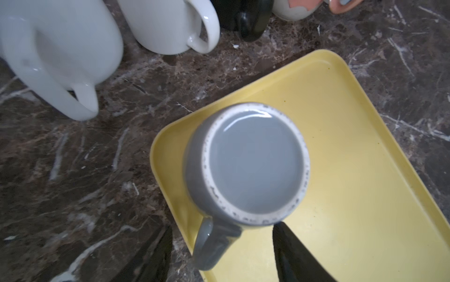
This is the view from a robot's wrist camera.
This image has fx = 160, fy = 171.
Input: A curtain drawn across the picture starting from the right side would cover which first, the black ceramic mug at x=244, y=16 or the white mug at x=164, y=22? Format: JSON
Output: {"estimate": "the black ceramic mug"}
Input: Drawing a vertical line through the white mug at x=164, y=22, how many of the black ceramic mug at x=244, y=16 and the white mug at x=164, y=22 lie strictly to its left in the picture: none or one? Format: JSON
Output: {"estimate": "none"}
